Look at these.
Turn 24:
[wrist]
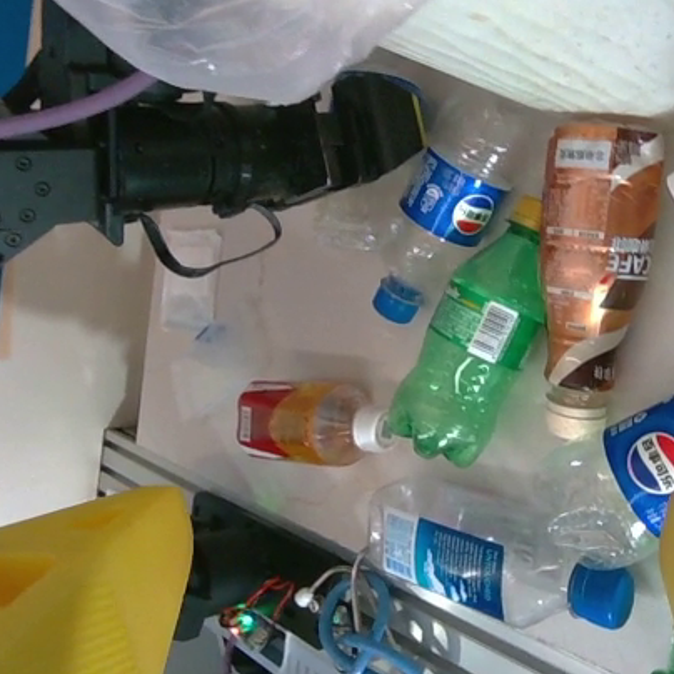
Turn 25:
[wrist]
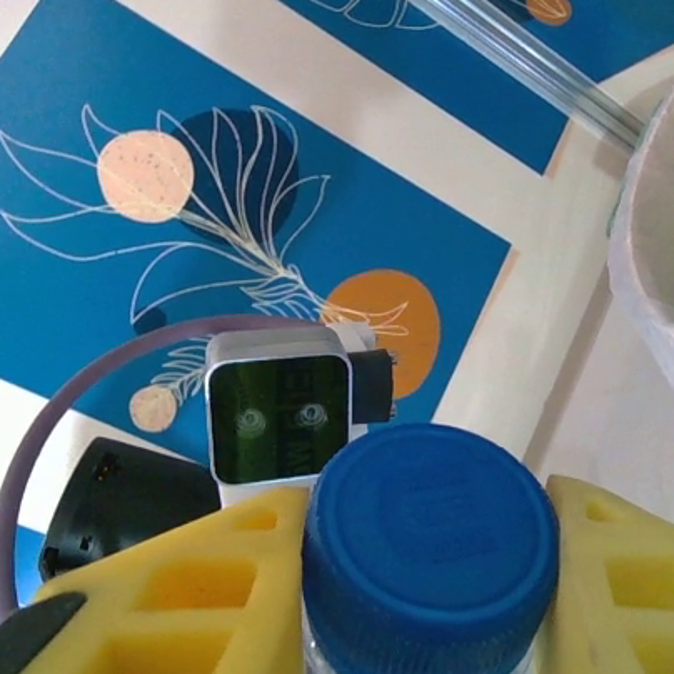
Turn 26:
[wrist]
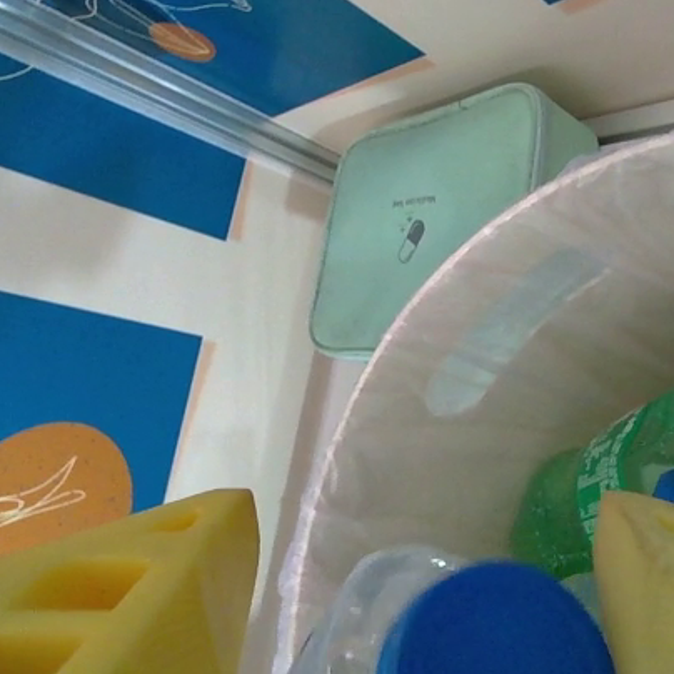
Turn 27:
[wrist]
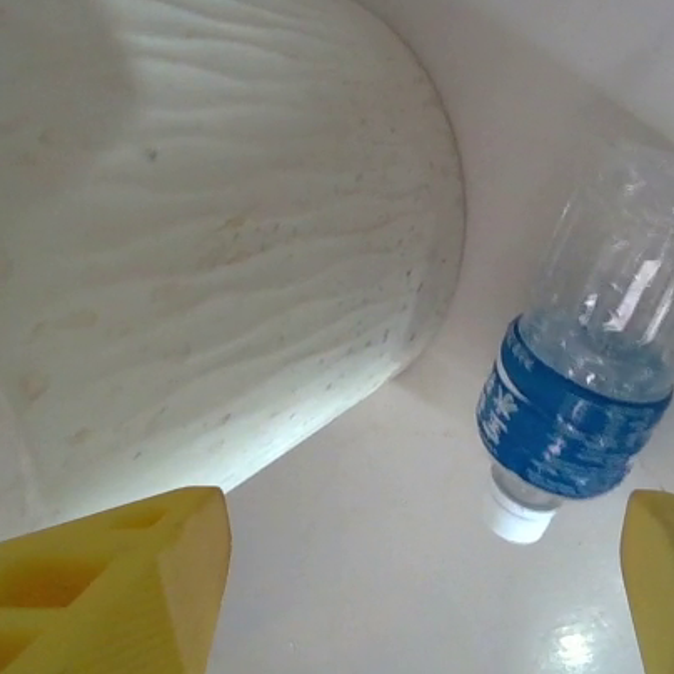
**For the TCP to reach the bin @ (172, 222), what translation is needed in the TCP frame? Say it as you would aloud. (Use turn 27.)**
Six centimetres left, one centimetre up, nine centimetres forward

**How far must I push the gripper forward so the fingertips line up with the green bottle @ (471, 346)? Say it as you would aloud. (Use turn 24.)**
Twenty-four centimetres

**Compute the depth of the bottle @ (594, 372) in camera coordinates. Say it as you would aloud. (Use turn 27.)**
Twenty-three centimetres

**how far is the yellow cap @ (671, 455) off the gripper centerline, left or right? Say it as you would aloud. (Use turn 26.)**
Seven centimetres right

